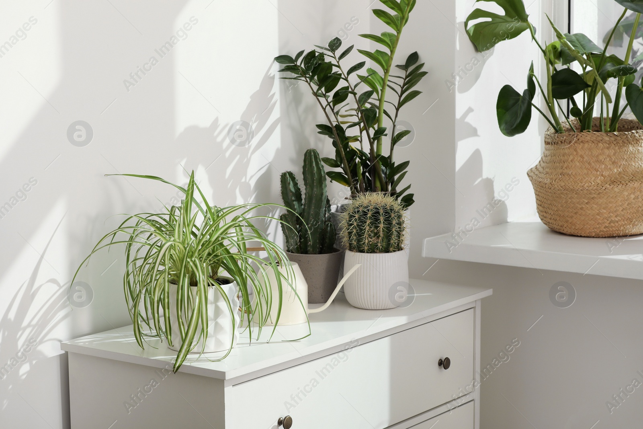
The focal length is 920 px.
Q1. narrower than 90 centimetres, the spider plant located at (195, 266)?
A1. Yes

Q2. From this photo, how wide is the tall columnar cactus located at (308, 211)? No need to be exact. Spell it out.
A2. Twelve centimetres

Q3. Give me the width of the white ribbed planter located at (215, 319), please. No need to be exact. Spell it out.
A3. Fourteen centimetres

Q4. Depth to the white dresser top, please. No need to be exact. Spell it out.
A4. One hundred seventy-three centimetres

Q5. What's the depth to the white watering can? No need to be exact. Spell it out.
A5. One hundred ninety-one centimetres

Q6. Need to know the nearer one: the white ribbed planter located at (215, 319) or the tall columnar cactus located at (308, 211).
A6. The white ribbed planter

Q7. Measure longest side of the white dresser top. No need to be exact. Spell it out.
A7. Eighty-five centimetres

